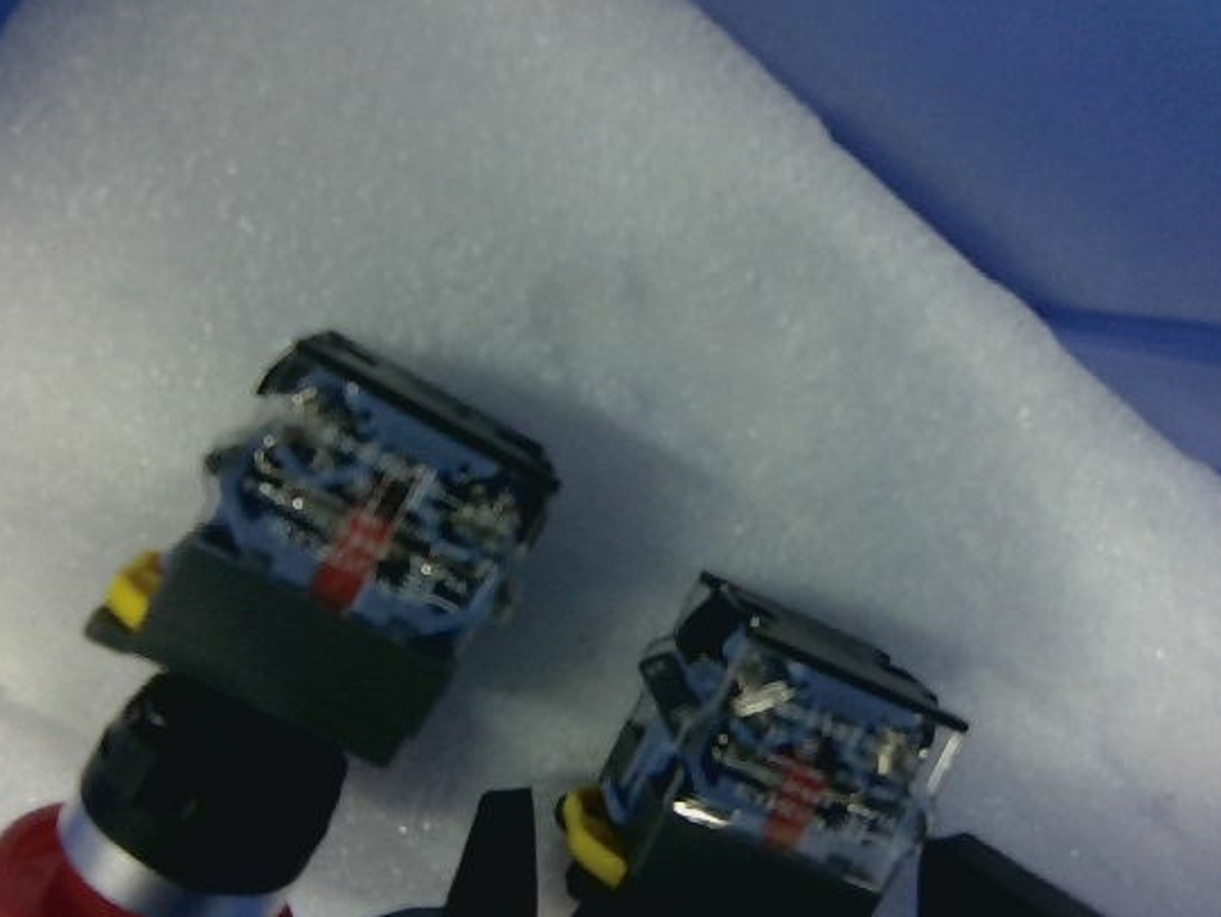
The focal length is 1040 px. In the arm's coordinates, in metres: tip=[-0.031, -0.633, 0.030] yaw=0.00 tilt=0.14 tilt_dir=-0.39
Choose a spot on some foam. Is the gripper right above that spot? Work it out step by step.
Foam: pixel (469, 149)
Going straight down, the gripper lands at: (724, 845)
Offset right in the picture ≈ -0.034 m
Offset up in the picture ≈ 0.102 m
Picture right, in the arm's axes = (cos(yaw), sin(yaw)) = (cos(0.00), sin(0.00)) = (1.000, 0.000)
Picture up, in the arm's axes = (-sin(yaw), cos(yaw)) = (0.000, 1.000)
Move = offset right × picture right + offset up × picture up = -0.034 × (1.000, 0.000) + 0.102 × (0.000, 1.000) = (-0.034, 0.102) m
Goal = tip + move = (-0.031, -0.633) + (-0.034, 0.102) = (-0.065, -0.531) m
Distance to move = √((-0.034)² + 0.102²) = 0.108 m
Lined up (within 0.02 m)? 0.108 ≥ 0.02, so no
